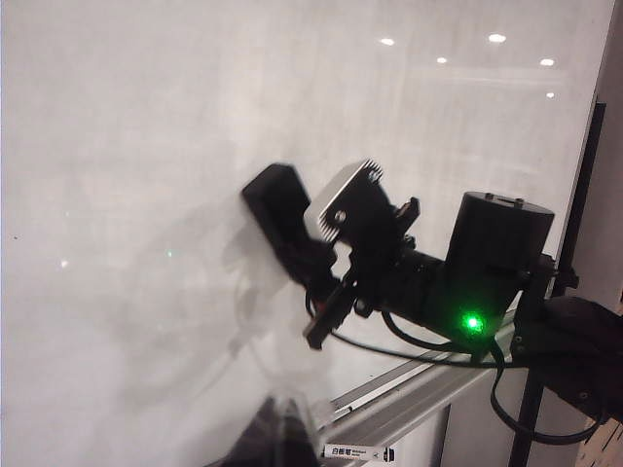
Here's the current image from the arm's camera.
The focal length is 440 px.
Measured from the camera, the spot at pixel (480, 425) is 138.0 cm away.
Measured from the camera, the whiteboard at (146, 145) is 33.7 cm away.
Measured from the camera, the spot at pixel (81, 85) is 29.7 cm away.
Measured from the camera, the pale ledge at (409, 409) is 64.3 cm away.
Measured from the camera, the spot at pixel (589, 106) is 96.4 cm away.
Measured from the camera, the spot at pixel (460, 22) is 56.3 cm away.
